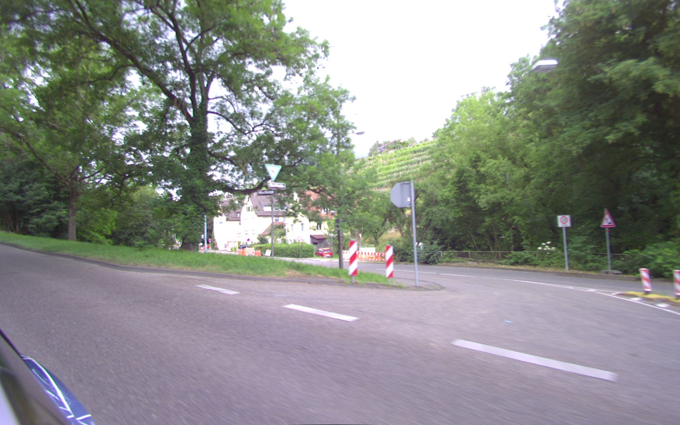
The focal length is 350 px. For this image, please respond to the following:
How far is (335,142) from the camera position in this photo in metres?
18.2

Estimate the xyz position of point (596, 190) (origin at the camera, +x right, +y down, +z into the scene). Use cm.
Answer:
(1636, -126, 2211)

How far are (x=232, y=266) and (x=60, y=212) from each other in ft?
100

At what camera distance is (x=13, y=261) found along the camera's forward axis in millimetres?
12757

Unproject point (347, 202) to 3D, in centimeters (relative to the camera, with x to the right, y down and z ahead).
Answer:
(57, -38, 1522)

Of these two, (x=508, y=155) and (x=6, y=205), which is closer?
(x=508, y=155)

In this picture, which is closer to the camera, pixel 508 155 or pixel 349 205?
pixel 349 205

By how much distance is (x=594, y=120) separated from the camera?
1460 cm

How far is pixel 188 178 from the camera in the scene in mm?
14564

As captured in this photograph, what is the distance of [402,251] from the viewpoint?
96.3 ft

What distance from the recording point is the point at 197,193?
1474 centimetres

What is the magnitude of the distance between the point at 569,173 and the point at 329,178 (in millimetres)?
12569

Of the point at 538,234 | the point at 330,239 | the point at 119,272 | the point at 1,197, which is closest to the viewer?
the point at 119,272

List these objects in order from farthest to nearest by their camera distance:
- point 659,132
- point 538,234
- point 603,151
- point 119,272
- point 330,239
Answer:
point 330,239, point 538,234, point 603,151, point 659,132, point 119,272

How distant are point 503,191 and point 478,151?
196 inches

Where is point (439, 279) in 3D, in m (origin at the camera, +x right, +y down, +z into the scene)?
(5.45, 3.45, 18.34)

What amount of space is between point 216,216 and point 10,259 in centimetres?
864

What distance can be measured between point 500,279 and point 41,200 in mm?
36283

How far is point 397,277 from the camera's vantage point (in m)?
20.5

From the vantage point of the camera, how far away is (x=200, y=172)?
15.0 meters

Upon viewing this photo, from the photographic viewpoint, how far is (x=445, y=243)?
36.8m

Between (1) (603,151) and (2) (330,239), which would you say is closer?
(1) (603,151)

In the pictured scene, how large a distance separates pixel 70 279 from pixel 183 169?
18.6 feet
